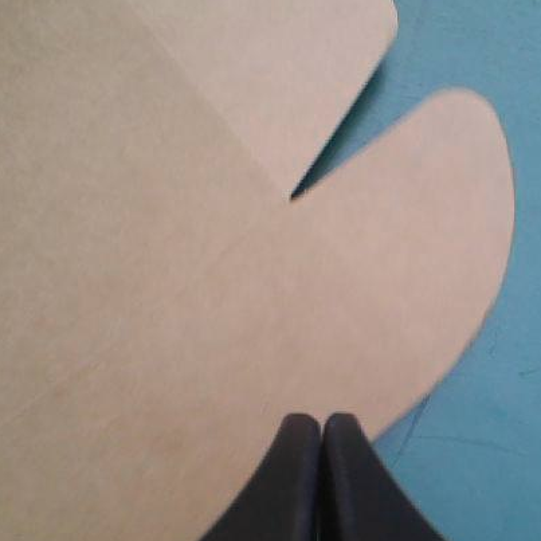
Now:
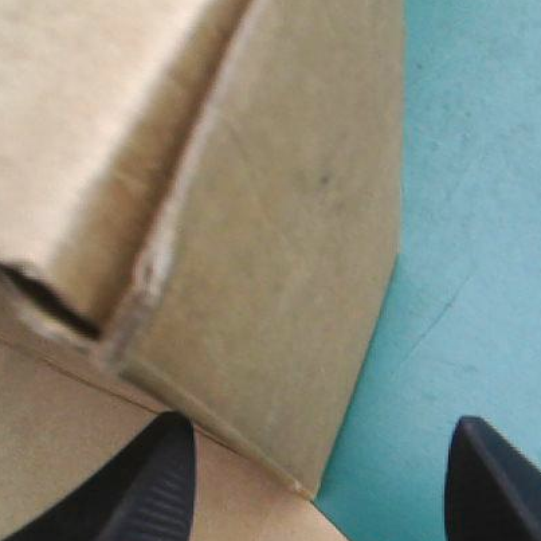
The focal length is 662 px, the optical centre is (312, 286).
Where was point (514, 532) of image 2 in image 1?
on the gripper
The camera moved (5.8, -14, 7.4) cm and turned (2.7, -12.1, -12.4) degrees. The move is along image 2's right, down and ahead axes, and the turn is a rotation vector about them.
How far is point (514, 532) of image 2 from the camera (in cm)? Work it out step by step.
Same point in image 1: it moves with the camera, so can't triangulate
Depth ≈ 8.7 cm
